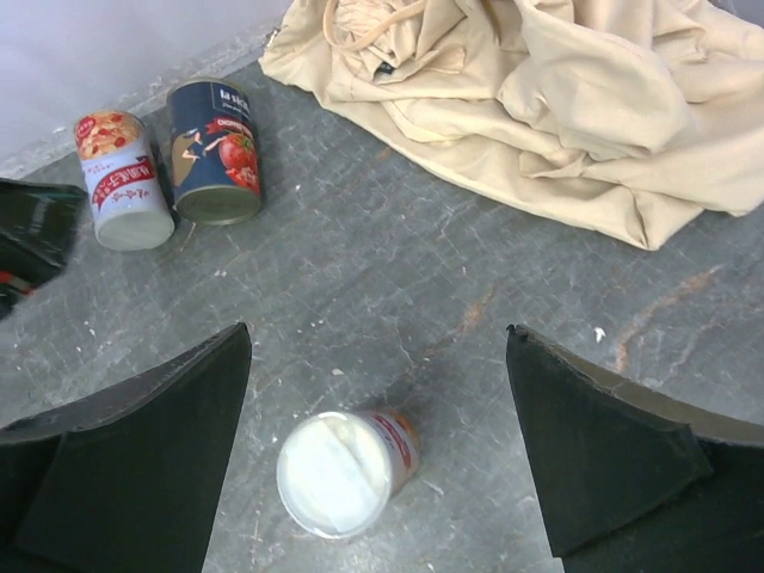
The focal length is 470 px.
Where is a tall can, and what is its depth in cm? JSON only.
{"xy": [128, 208], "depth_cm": 40.3}
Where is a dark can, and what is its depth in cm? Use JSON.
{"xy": [216, 182], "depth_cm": 37.9}
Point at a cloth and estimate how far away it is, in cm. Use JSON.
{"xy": [605, 116], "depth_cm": 28.4}
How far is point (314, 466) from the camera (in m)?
0.26
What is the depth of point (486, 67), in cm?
38.6
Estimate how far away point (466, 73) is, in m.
0.40
